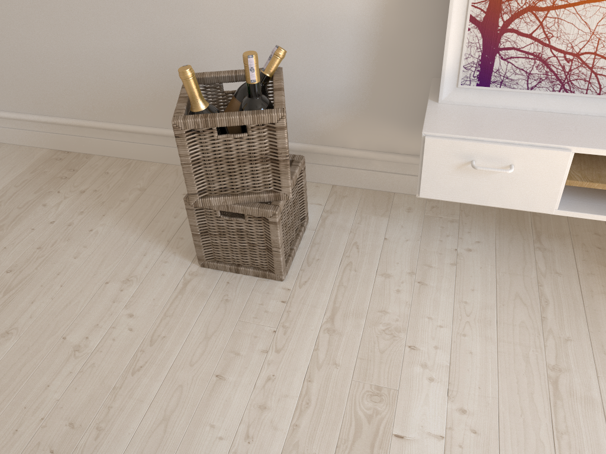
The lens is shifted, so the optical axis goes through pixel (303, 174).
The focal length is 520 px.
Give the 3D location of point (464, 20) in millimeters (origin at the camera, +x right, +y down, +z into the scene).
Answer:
(413, -392, 1332)

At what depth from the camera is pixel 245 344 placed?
136 centimetres

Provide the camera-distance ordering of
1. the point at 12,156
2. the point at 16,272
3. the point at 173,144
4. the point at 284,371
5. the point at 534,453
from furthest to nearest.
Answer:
the point at 12,156, the point at 173,144, the point at 16,272, the point at 284,371, the point at 534,453

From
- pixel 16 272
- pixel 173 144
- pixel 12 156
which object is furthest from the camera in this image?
pixel 12 156

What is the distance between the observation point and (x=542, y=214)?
171cm

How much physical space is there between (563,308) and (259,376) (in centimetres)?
82

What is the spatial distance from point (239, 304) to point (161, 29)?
940 mm

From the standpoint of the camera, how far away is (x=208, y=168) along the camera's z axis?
53.0 inches

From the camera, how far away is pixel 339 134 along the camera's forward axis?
5.86 feet

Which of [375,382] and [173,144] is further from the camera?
[173,144]

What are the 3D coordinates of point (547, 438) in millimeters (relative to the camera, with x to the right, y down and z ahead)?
(526, 569, 1122)

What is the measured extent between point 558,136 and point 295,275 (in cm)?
80

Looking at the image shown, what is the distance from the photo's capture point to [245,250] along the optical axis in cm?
152

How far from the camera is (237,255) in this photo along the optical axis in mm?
1532

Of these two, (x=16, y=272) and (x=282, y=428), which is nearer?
(x=282, y=428)

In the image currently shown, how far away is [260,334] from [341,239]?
0.43 meters

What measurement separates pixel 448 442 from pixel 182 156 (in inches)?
35.3

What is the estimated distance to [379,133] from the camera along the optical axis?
1.74 metres

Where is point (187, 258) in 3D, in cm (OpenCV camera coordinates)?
(-36, 26, 163)

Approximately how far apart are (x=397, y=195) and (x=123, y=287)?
0.95 meters

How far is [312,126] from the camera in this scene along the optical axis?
1799 mm

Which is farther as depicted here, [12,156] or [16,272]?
[12,156]

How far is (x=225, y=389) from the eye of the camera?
4.12ft
